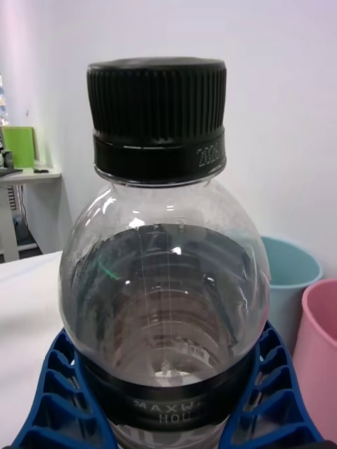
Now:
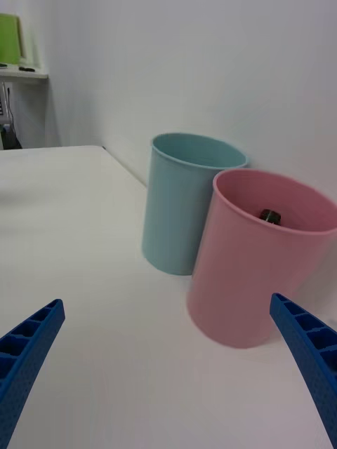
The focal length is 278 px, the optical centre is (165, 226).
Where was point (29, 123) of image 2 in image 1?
[42, 216]
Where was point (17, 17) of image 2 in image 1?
[32, 128]
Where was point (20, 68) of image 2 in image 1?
[34, 171]
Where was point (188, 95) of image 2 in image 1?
[223, 188]
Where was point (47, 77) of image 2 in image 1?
[60, 175]
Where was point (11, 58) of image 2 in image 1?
[26, 162]
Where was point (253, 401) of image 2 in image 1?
out of view
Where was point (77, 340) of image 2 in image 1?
out of view
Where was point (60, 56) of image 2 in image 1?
[73, 156]
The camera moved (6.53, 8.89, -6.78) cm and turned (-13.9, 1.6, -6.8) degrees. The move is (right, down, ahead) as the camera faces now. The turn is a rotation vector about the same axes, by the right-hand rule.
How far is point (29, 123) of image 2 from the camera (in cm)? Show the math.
Match in image 1: (42, 216)
Lens distortion: small
With the camera's turn undone = (42, 216) rotated by (13.9, -1.6, 6.8) degrees = (33, 130)
Disparity in y = 130 - 123 = 7 px, too small to triangulate
Depth ≈ 209.6 cm
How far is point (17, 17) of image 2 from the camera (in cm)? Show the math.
Match in image 1: (32, 128)
Lens distortion: too large to triangulate
Depth ≈ 171.6 cm
